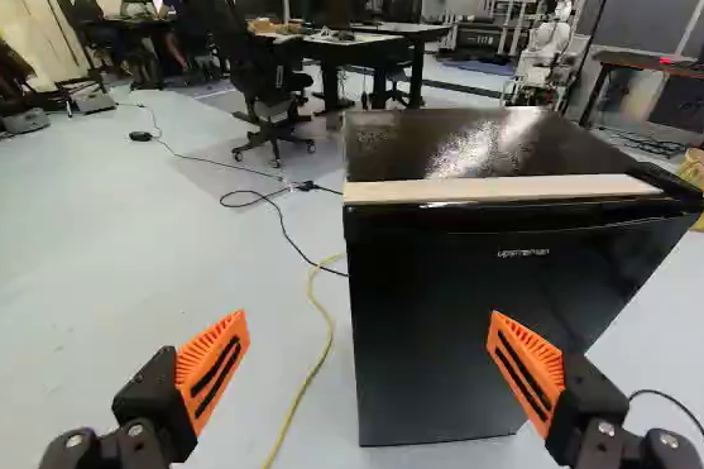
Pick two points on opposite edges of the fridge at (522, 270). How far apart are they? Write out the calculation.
Physical size ≈ 44.8 cm
Opposite edges: (348, 280), (660, 263)
Size in the image = √((660 − 348)² + (280 − 263)²) = 312 px
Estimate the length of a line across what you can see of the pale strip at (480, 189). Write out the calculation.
Physical size ≈ 41.5 cm
Opposite edges: (342, 194), (649, 185)
Size in the image = √((649 − 342)² + (194 − 185)²) = 307 px
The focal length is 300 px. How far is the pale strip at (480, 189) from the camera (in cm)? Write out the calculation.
Distance from the camera = focal length × physical size / size in the image = 300 × 41.5 / 307 = 40.6 cm
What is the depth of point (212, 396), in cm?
14.0
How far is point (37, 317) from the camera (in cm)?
119.1
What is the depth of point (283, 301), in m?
1.248
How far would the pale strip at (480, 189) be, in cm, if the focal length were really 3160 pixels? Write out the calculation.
Distance from the camera = focal length × physical size / size in the image = 3160 × 41.5 / 307 = 427.2 cm
